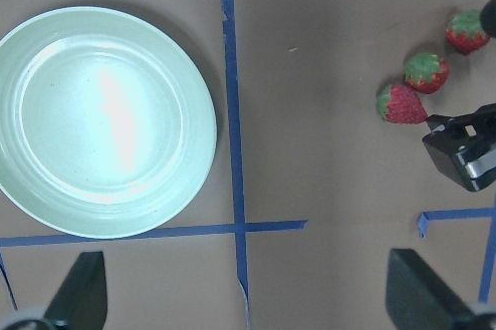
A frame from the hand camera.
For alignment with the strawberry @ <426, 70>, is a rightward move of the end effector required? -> yes
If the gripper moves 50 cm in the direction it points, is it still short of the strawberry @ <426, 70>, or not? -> no
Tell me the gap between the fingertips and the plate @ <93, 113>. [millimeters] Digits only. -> 268
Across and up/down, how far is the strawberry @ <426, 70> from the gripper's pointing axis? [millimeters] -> 147 right, 54 up
